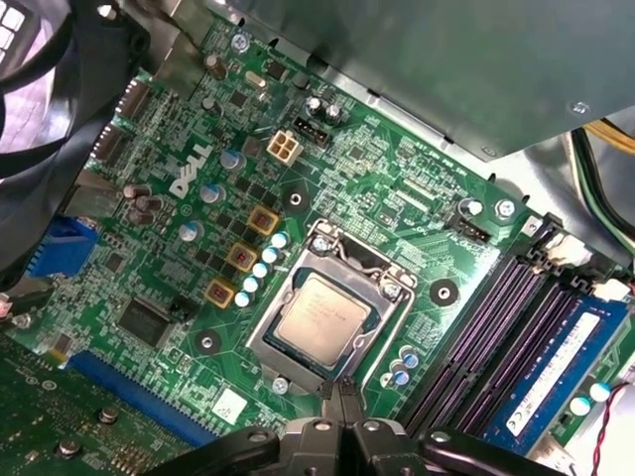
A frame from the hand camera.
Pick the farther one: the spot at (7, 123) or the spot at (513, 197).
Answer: The spot at (513, 197)
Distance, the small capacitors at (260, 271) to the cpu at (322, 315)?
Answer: Around 3.2 centimeters
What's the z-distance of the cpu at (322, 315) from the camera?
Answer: Around 16.6 centimeters
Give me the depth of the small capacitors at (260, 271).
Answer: Around 16.5 centimeters
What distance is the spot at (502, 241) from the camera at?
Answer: Around 16.6 centimeters
